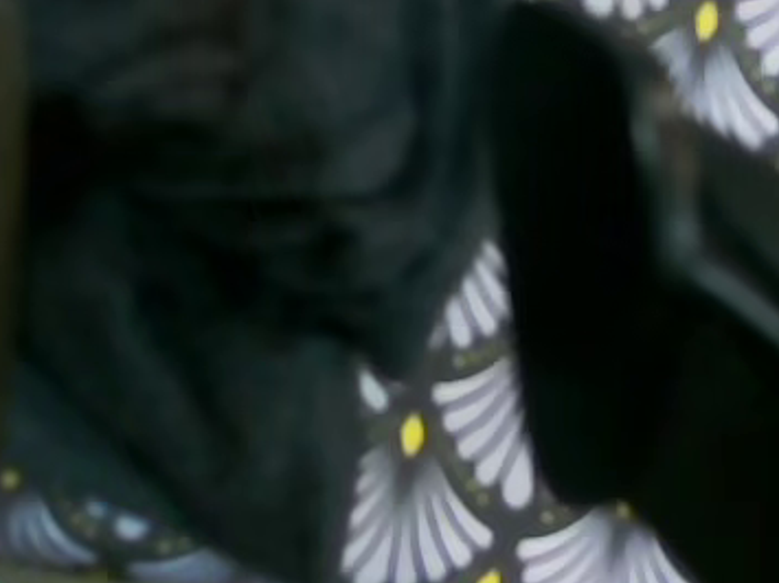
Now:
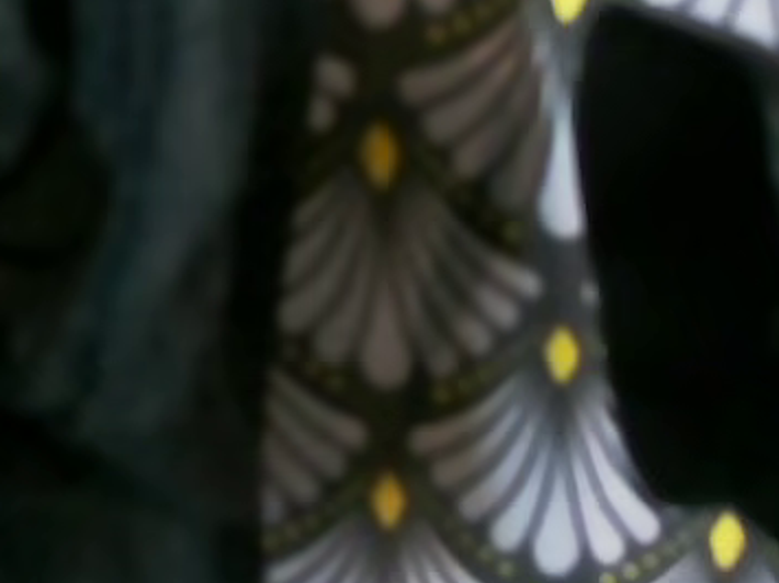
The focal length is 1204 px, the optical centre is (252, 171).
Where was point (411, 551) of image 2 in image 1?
[422, 476]
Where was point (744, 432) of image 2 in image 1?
on the gripper
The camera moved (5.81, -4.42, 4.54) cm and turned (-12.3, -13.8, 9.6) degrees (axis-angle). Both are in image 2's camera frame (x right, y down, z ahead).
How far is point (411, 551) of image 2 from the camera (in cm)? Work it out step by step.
Same point in image 1: (422, 476)
Lens distortion: small
With the camera's turn undone = (422, 476) rotated by (12.3, 13.8, -9.6) degrees = (754, 164)
Shift in y = 164 - 551 = -387 px
Pixels from centre = 164 - 171 = -7 px
Depth = (focal length × move down - pixels from centre × move ahead) / shift = (1204 × (-4.42) - (-7) × 4.54) / (-387) = (-5321.68 - (-31.78)) / (-387) = -5289.9 / (-387) = 13.7 cm
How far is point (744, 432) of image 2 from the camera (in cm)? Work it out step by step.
Same point in image 1: it moves with the camera, so can't triangulate
Estimated depth ≈ 8.3 cm
